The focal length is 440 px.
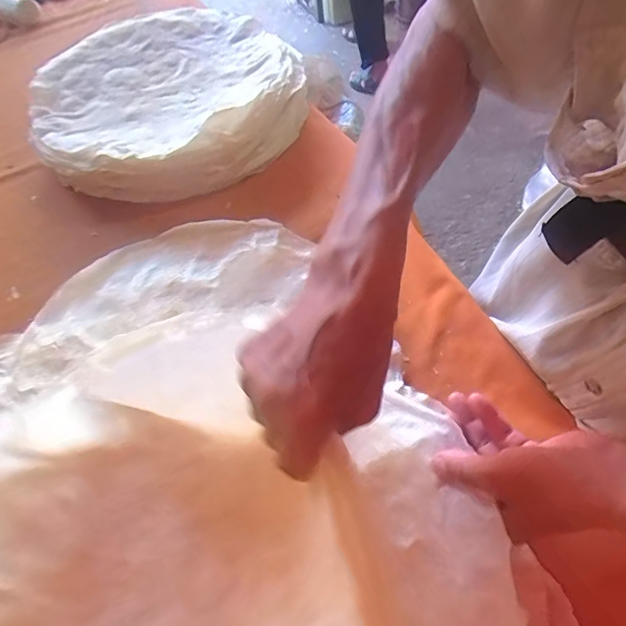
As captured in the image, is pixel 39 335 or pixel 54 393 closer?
pixel 54 393

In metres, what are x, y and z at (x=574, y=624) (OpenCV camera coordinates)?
(0.182, 0.217, 0.309)

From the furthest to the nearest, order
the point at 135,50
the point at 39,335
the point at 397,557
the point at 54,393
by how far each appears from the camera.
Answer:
the point at 135,50
the point at 39,335
the point at 54,393
the point at 397,557

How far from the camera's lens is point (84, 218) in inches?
22.54

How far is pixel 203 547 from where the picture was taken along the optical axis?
13.06 inches

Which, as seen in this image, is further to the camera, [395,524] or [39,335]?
[39,335]

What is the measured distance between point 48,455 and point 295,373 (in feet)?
0.783

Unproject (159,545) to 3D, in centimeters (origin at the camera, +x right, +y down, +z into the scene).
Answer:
(-11.5, 17.5, 33.9)

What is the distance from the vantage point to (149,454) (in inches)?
14.79

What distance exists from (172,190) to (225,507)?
38.9 centimetres

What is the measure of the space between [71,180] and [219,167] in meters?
0.198

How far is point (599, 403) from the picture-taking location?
0.313m

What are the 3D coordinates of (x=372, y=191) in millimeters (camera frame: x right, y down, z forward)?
(38, -77, 277)

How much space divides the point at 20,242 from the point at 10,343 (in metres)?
0.181

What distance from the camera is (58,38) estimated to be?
1002 millimetres

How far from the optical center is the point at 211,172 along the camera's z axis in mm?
557

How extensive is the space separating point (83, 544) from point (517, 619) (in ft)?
0.982

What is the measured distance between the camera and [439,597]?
0.300 meters

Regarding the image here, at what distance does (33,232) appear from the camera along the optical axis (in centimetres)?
57.6

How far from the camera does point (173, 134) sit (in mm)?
560

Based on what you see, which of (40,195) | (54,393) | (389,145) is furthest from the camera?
(40,195)

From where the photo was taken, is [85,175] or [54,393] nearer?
[54,393]

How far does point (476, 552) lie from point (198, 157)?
49.7 cm
